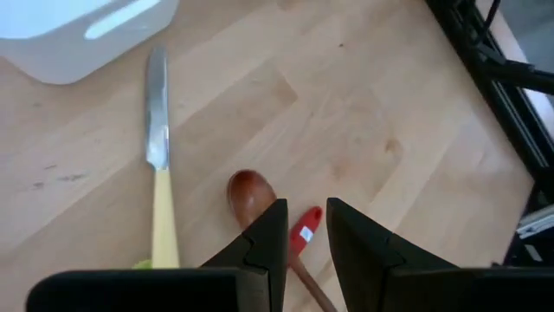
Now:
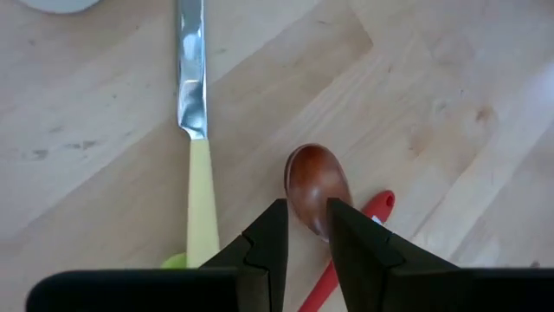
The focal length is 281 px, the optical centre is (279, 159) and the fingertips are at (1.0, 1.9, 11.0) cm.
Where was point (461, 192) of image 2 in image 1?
[380, 206]
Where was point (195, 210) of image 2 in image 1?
[159, 226]
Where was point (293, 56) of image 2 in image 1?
[236, 107]
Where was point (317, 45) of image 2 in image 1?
[253, 98]
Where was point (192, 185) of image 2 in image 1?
[156, 205]
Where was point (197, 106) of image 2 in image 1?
[161, 146]
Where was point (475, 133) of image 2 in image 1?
[386, 160]
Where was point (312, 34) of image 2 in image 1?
[249, 90]
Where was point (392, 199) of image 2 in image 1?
[320, 213]
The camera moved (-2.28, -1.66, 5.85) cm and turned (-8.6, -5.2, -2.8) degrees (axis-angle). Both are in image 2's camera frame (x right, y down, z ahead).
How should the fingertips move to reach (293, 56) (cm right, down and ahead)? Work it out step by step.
Match in image 1: (236, 107)
Lens distortion: small
With the camera's turn undone = (236, 107) rotated by (8.6, 5.2, 2.8) degrees = (264, 61)
Shift in x = 264 − 293 = -29 px
Pixels from centre = 264 − 279 = -15 px
Depth = (focal length × move right − pixels from centre × move ahead) / shift = (281 × (-2.28) − (-15) × 5.85) / (-29) = (-640.68 − (-87.75)) / (-29) = -552.93 / (-29) = 19.1 cm
Right of the camera = (x − centre x) × depth / focal length = (293 − 279) × 19.1 / 281 = 1.0 cm
Down from the camera = (y − centre y) × depth / focal length = (56 − 159) × 19.1 / 281 = -7.0 cm
Offset = (right, down, depth) − fingertips = (1.0, -7.0, 19.1) − (1.0, 1.9, 11.0) = (0.0, -8.9, 8.1) cm
Between the fingers? no
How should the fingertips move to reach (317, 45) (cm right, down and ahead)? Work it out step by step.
Match in image 1: (253, 98)
Lens distortion: small
With the camera's turn undone = (253, 98) rotated by (8.6, 5.2, 2.8) degrees = (282, 52)
Shift in x = 282 − 317 = -35 px
Pixels from centre = 282 − 279 = 3 px
Depth = (focal length × move right − pixels from centre × move ahead) / shift = (281 × (-2.28) − 3 × 5.85) / (-35) = (-640.68 − 17.55) / (-35) = -658.23 / (-35) = 18.8 cm
Right of the camera = (x − centre x) × depth / focal length = (317 − 279) × 18.8 / 281 = 2.5 cm
Down from the camera = (y − centre y) × depth / focal length = (45 − 159) × 18.8 / 281 = -7.6 cm
Offset = (right, down, depth) − fingertips = (2.5, -7.6, 18.8) − (1.0, 1.9, 11.0) = (1.5, -9.5, 7.8) cm
Between the fingers? no
